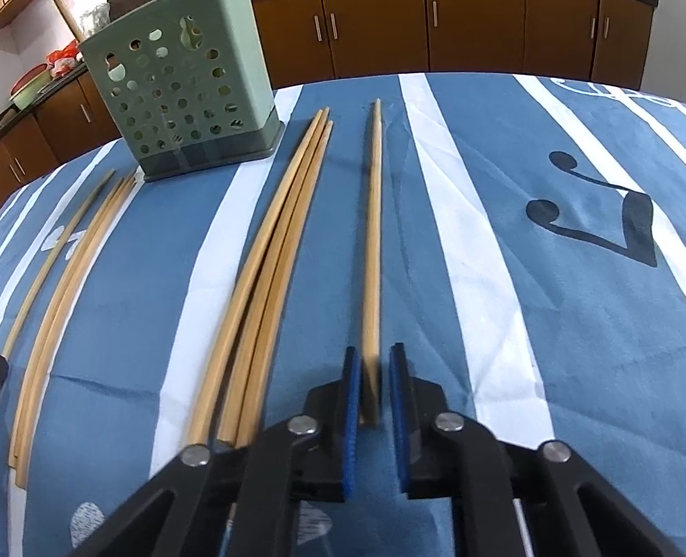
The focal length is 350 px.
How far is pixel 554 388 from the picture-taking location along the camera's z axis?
10.9cm

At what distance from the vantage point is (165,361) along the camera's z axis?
0.480ft

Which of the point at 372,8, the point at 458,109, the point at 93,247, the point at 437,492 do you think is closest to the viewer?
the point at 437,492

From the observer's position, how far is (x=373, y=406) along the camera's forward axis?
11.7 cm

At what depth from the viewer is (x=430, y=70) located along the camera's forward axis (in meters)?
1.172

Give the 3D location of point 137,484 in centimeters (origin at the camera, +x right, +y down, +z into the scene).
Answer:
(-9.0, 8.7, 10.9)

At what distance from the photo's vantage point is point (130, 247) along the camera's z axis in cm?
20.9

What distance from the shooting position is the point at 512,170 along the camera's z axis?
193 millimetres

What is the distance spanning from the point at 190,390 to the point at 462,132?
23.8 centimetres

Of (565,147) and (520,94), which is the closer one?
(565,147)

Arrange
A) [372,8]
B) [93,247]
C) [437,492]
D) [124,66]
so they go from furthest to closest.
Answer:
[372,8] → [93,247] → [124,66] → [437,492]

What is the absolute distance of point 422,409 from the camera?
0.084m

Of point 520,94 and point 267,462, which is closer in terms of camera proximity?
point 267,462

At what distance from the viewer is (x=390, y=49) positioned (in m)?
1.108

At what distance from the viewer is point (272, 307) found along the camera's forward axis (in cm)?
14.9

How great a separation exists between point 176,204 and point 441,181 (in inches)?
7.22

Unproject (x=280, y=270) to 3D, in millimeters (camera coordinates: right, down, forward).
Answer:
(-30, -4, 162)

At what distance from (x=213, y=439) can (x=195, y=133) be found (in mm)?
213

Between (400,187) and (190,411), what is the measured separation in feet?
0.527

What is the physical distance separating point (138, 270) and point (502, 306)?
0.204 meters

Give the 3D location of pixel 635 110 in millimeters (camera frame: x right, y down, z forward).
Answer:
(318, -187, 245)

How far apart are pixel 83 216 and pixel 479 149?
0.348m

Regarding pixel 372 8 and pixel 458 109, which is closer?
pixel 458 109
